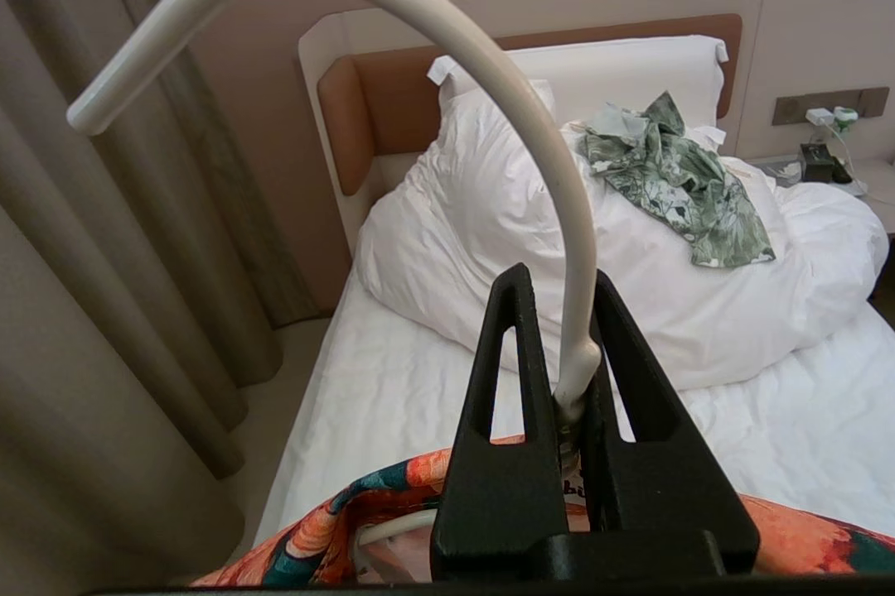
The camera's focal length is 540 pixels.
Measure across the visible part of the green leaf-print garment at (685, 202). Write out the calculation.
Real size ≈ 39.8 cm
Edges: (611, 110), (738, 266)
Size in the image = √((738 − 611)² + (266 − 110)²) = 201 px
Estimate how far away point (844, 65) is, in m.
1.68
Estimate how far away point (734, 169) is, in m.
1.18
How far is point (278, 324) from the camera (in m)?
2.24
